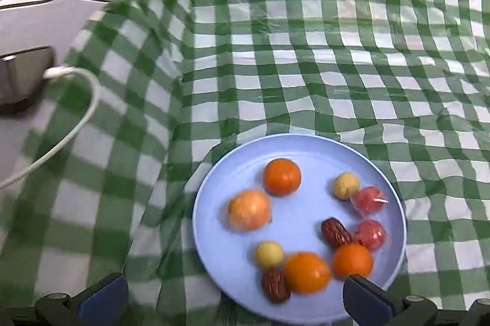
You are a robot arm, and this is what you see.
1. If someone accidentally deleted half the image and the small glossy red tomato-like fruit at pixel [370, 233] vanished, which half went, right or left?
Right.
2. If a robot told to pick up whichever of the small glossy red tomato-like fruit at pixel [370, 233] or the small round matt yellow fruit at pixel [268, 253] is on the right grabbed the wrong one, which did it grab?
The small round matt yellow fruit.
